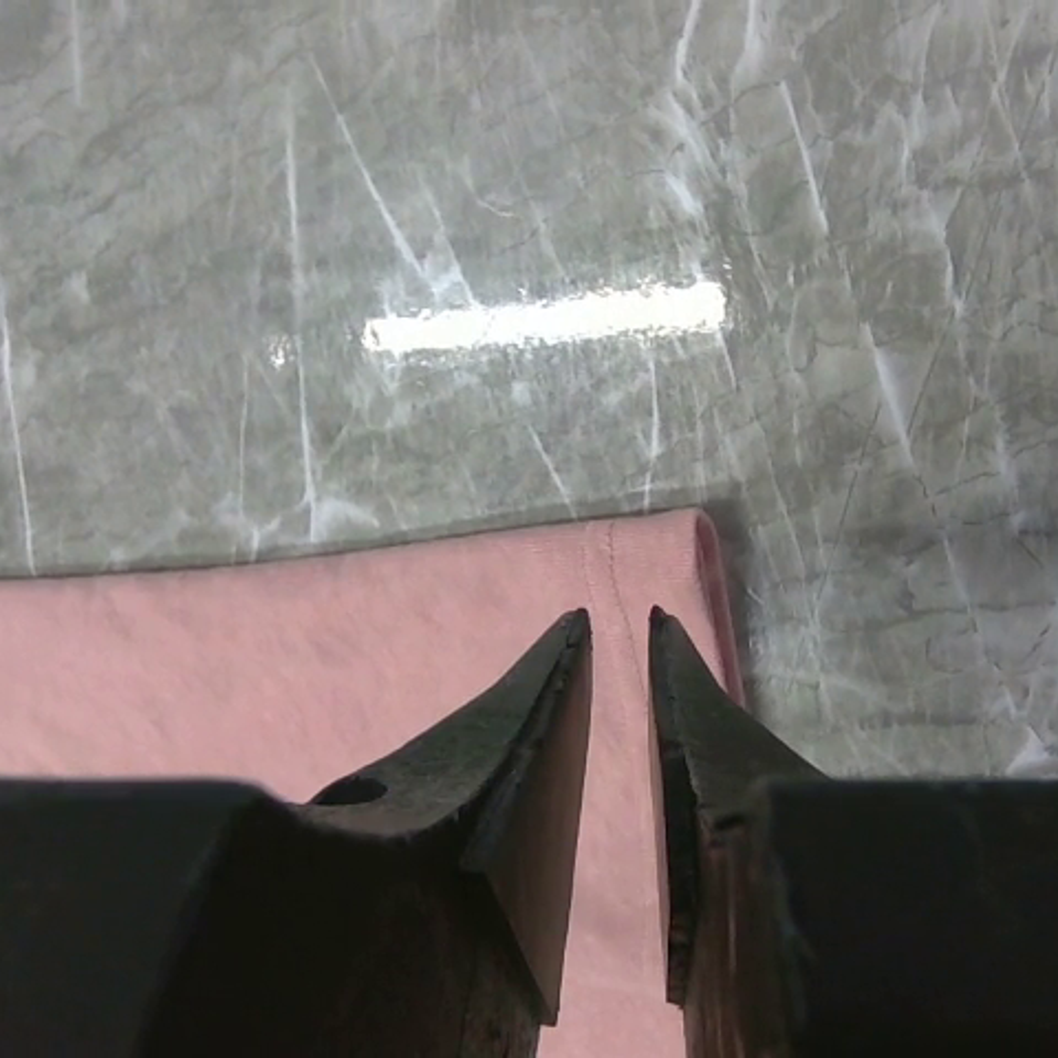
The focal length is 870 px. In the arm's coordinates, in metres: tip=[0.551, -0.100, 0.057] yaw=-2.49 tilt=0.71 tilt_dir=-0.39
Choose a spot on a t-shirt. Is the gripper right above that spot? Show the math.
T-shirt: at (256, 662)
Going straight down, the gripper lands at: (692, 569)
Offset right in the image ≈ -0.132 m
Offset up in the image ≈ -0.046 m
Image right, in the arm's axes = (cos(yaw), sin(yaw)) = (cos(-2.49), sin(-2.49)) = (-0.795, -0.606)
Image up, in the arm's axes = (-sin(yaw), cos(yaw)) = (0.606, -0.795)
Move = offset right · image right + offset up · image up = -0.132 · (-0.795, -0.606) + (-0.046) · (0.606, -0.795) = (0.077, 0.117) m
New position = tip + move = (0.551, -0.100) + (0.077, 0.117) = (0.628, 0.017) m
Length of the move = √(0.077² + 0.117²) = 0.140 m
Lined up (within 0.02 m)? 0.140 ≥ 0.02, so no
